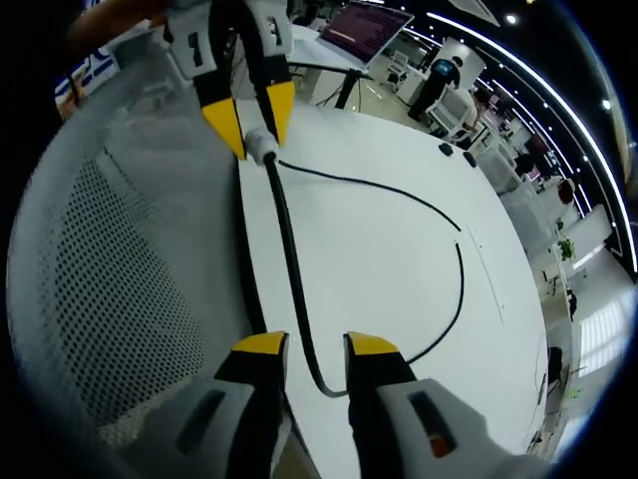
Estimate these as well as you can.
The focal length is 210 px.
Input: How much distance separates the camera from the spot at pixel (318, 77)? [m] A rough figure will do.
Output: 1.52 m from the camera.
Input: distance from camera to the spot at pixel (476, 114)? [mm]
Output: Around 1621 mm.
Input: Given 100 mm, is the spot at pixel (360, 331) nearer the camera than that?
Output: no
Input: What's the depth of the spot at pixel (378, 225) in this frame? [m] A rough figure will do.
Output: The camera is 0.37 m from the spot at pixel (378, 225).
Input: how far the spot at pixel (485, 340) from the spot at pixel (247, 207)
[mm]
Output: About 570 mm, straight-line.
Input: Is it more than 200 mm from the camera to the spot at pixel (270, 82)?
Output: no
